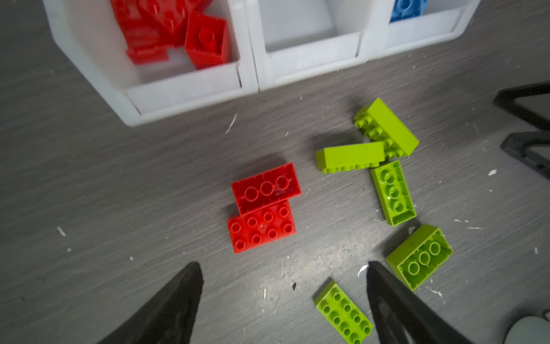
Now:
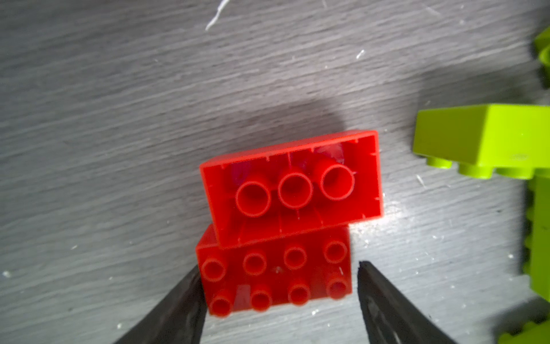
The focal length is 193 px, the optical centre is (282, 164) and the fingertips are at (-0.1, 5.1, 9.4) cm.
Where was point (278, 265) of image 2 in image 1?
[262, 222]
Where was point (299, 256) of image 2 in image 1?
[270, 216]
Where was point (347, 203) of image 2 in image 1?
[287, 191]
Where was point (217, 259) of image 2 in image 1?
[237, 222]
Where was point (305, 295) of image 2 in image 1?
[275, 233]
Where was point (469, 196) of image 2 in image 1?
[347, 184]
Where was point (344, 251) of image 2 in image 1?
[287, 211]
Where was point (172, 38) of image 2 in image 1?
[212, 139]
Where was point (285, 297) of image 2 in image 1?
[266, 236]
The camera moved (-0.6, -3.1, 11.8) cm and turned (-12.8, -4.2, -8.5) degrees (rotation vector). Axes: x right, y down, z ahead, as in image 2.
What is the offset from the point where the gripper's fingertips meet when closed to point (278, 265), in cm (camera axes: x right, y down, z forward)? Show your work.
Match in image 1: (262, 222)
Lens distortion: small
Without the rotation = (262, 222) rotated by (12.8, 4.2, 8.5) degrees = (272, 175)
Parallax in y = 175 − 265 = -90 px
Pixels from centre = 175 − 164 = 11 px
Depth = (focal length × move down − pixels from centre × move ahead) ÷ parallax = (193 × (-3.1) − 11 × 11.8) ÷ (-90) = (-598.3 − 129.8) ÷ (-90) = -728.1 ÷ (-90) = 8.1 cm
Right of the camera ≈ -0.2 cm
Down from the camera ≈ 4.0 cm
Offset = (right, down, depth) − fingertips = (-0.2, 4.0, 8.1) − (-0.1, 5.1, 9.4) = (-0.1, -1.1, -1.3) cm
Between the fingers? maybe
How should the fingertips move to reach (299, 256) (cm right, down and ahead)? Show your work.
Match in image 1: (270, 216)
Lens distortion: small
Without the rotation = (270, 216) rotated by (12.8, 4.2, 8.5) degrees = (280, 171)
Parallax in y = 171 − 256 = -85 px
Pixels from centre = 171 − 164 = 7 px
Depth = (focal length × move down − pixels from centre × move ahead) ÷ parallax = (193 × (-3.1) − 7 × 11.8) ÷ (-85) = (-598.3 − 82.6) ÷ (-85) = -680.9 ÷ (-85) = 8.0 cm
Right of the camera ≈ 0.7 cm
Down from the camera ≈ 3.6 cm
Offset = (right, down, depth) − fingertips = (0.7, 3.6, 8.0) − (-0.1, 5.1, 9.4) = (0.8, -1.5, -1.4) cm
Between the fingers? no
